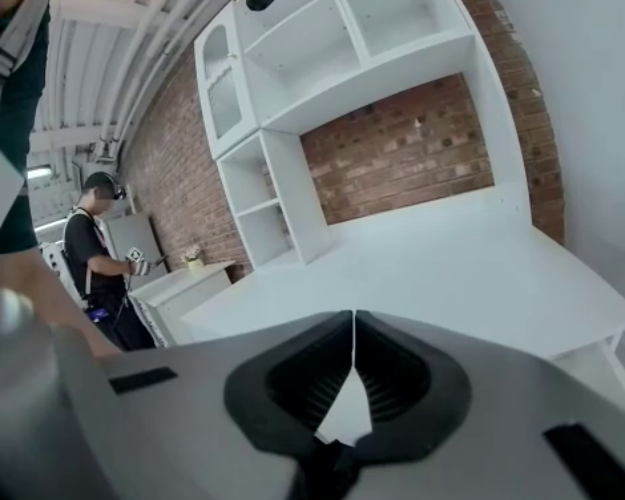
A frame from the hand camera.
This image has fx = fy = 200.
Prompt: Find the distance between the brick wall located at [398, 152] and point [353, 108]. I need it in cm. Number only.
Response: 24.6

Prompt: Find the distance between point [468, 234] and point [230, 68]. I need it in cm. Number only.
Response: 98.9

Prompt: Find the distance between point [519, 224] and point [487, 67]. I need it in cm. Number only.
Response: 40.8

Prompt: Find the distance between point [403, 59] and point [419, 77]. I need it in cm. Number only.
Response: 16.3

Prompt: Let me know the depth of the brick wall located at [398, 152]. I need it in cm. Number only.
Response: 66.9

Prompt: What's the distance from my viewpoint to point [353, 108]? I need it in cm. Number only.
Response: 60.8

